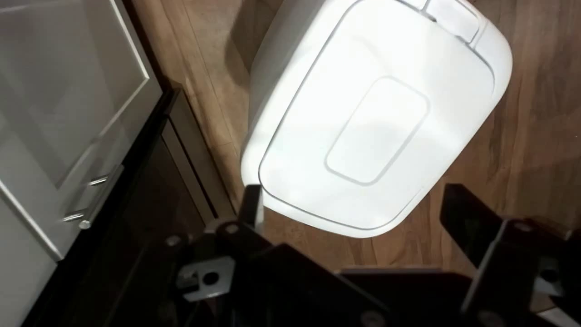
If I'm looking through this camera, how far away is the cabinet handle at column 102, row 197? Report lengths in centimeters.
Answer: About 40.7 centimeters from the camera.
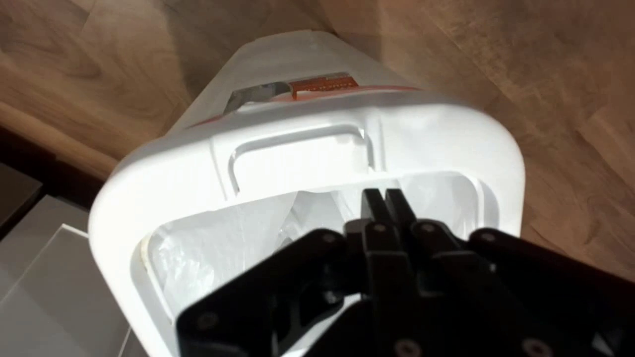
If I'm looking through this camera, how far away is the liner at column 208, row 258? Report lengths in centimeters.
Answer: About 24.9 centimeters from the camera.
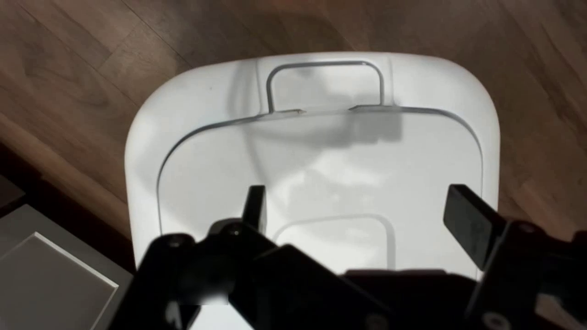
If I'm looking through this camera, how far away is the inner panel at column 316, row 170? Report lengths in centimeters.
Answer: About 25.9 centimeters from the camera.
